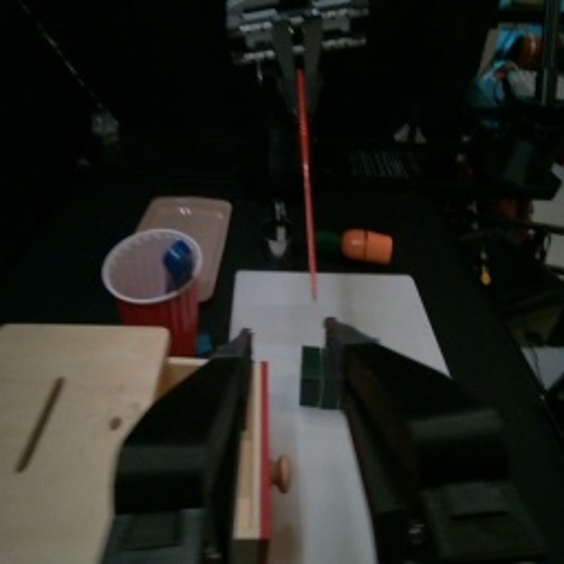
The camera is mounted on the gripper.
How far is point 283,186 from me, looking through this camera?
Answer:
658 millimetres from the camera.
